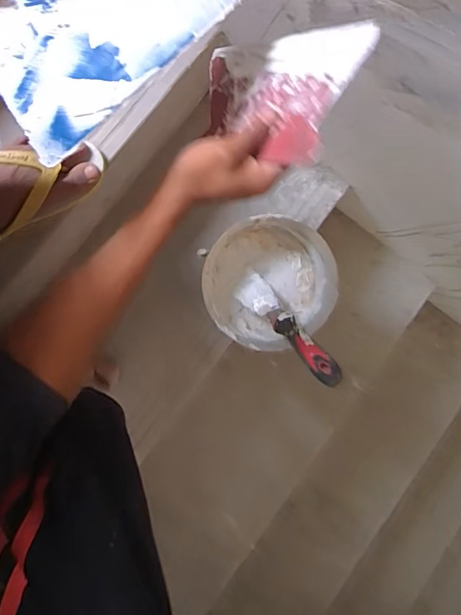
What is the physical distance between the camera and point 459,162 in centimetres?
46.1

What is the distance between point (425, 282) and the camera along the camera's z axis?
90.0 centimetres

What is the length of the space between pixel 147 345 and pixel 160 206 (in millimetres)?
391

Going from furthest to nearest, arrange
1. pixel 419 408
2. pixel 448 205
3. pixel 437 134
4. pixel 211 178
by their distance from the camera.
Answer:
pixel 419 408 > pixel 448 205 > pixel 437 134 > pixel 211 178

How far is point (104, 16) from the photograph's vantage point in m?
0.285

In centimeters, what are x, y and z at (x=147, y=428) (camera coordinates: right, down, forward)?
(-12.5, 15.6, 71.3)

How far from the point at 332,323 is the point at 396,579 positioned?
84.2 centimetres

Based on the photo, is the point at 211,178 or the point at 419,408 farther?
the point at 419,408

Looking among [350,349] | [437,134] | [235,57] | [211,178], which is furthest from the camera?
[350,349]

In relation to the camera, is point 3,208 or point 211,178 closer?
point 211,178

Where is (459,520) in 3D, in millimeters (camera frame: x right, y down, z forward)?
(605, 519, 1468)

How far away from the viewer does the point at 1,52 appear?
271 mm

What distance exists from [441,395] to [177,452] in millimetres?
571

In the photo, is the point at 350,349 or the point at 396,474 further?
the point at 396,474

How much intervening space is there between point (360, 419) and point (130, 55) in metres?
0.976

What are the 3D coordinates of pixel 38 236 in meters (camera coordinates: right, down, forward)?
(-0.249, -0.095, 0.553)

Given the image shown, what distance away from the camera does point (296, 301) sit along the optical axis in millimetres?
730

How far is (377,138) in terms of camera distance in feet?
1.729

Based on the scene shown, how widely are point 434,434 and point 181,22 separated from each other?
3.309 ft

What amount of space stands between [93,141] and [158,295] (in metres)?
0.299

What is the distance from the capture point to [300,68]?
0.337 meters

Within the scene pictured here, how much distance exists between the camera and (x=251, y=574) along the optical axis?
1.125 m

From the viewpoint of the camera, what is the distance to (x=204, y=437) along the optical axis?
97.4 cm
